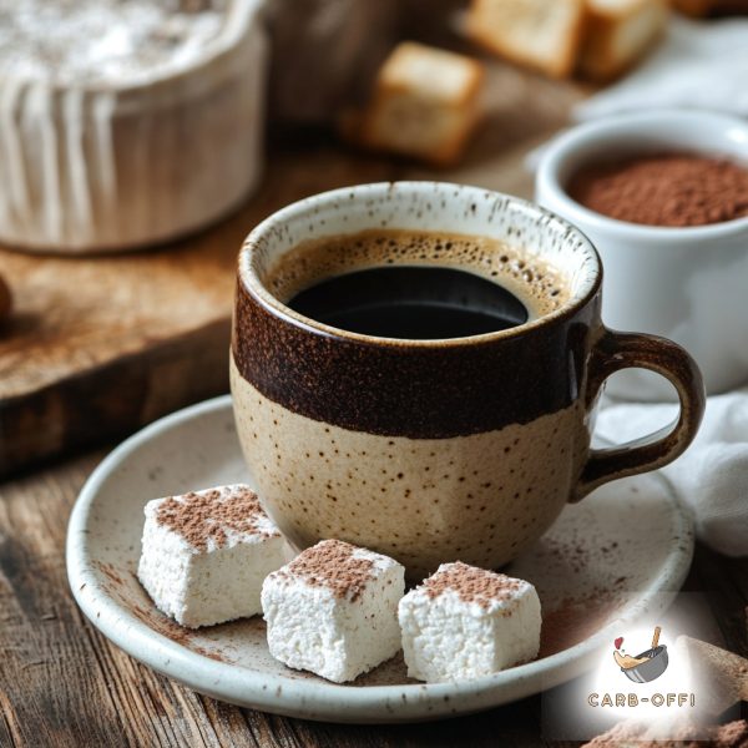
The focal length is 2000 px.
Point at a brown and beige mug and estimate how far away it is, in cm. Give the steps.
Location: (436, 395)
Endpoints: (234, 347), (698, 421)
Size in the image = √((698 − 234)² + (421 − 347)²) = 470 px
Real size ≈ 10.9 cm
Depth = focal length × real size / size in the image = 2000 × 10.9 / 470 = 46.4 cm
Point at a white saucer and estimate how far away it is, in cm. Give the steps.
Location: (237, 661)
Endpoints: (67, 566), (666, 601)
Size in the image = √((666 − 67)² + (601 − 566)²) = 600 px
Real size ≈ 14.3 cm
Depth = focal length × real size / size in the image = 2000 × 14.3 / 600 = 47.7 cm
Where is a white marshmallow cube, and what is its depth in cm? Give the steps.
Location: (208, 555)
Endpoints: (150, 595), (267, 516)
Size in the image = √((267 − 150)² + (595 − 516)²) = 141 px
Real size ≈ 3.3 cm
Depth = focal length × real size / size in the image = 2000 × 3.3 / 141 = 46.8 cm
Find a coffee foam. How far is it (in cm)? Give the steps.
Location: (419, 252)
Endpoints: (262, 272), (561, 274)
Size in the image = √((561 − 262)² + (274 − 272)²) = 299 px
Real size ≈ 7.5 cm
Depth = focal length × real size / size in the image = 2000 × 7.5 / 299 = 50.2 cm
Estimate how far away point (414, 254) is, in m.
0.504
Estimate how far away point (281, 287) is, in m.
0.488
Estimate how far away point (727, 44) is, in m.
0.784
